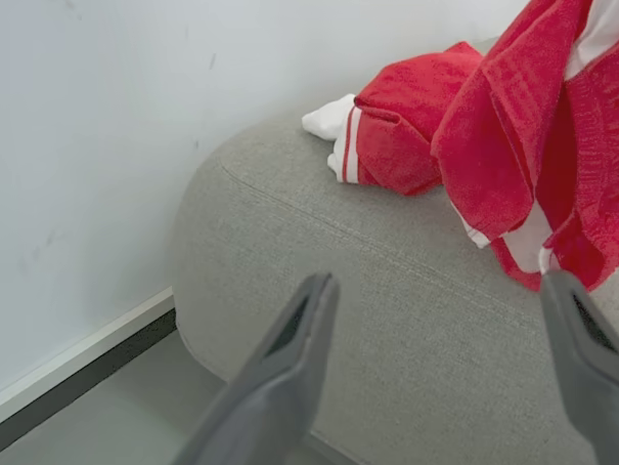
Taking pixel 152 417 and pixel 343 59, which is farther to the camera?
pixel 343 59

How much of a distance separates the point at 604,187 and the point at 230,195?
12.96 inches

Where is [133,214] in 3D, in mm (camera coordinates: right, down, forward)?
(-205, -21, 668)

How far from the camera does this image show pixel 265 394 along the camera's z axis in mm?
79

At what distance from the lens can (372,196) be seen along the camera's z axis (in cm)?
43.0

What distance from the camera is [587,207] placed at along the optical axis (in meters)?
0.277

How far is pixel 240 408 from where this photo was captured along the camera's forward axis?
3.06 inches

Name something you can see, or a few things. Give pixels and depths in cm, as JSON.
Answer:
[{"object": "lifted clothing", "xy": [590, 81], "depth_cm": 25.0}, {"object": "seat", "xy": [487, 368], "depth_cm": 34.9}]

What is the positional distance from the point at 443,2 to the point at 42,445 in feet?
3.350

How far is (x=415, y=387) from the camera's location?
38.8 cm

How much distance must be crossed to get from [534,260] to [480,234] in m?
0.045

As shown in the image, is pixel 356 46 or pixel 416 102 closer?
pixel 416 102

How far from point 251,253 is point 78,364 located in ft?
1.068

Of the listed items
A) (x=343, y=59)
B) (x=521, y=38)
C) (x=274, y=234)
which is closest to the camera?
(x=521, y=38)

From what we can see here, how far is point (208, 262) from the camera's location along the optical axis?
1.672 ft

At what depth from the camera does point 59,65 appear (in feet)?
1.726

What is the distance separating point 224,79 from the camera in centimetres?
69.6

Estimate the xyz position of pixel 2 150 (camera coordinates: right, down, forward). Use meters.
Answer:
(-0.268, -0.073, 0.516)
